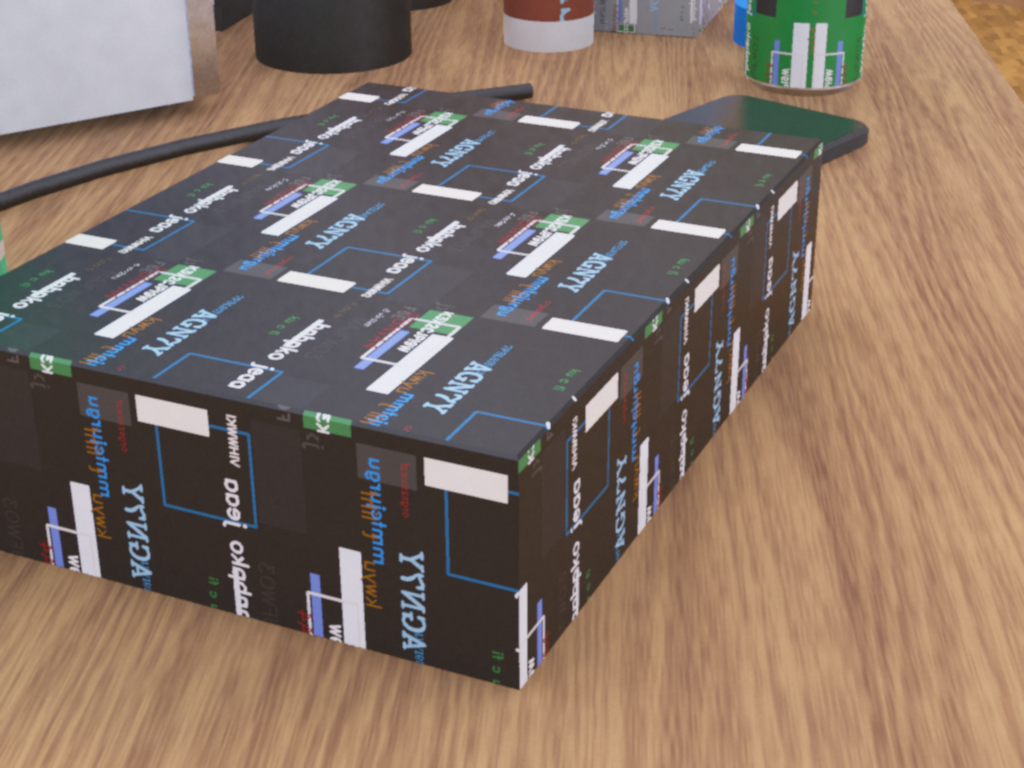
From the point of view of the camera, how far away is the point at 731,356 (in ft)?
1.567

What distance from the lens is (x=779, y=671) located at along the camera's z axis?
37.7 centimetres

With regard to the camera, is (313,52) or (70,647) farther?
(313,52)

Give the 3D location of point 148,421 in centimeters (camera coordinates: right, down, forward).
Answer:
(-8.1, 0.8, 38.5)

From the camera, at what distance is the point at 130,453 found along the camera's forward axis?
1.283 ft

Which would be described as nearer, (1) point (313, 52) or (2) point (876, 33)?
(1) point (313, 52)

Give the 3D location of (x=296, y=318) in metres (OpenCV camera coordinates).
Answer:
(-0.051, -0.016, 0.409)

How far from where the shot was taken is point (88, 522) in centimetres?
40.6

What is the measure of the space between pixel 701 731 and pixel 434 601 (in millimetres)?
63

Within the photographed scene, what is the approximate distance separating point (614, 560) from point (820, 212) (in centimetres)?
26.1

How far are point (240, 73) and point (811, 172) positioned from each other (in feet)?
1.212

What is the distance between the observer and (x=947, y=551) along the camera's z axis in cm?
42.1

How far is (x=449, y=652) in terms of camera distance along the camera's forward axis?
37.4 cm

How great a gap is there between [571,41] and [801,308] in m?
0.336

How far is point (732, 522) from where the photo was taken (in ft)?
1.426

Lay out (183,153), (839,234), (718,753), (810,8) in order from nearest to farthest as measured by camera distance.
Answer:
(718,753)
(839,234)
(183,153)
(810,8)

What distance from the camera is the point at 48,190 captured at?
2.150ft
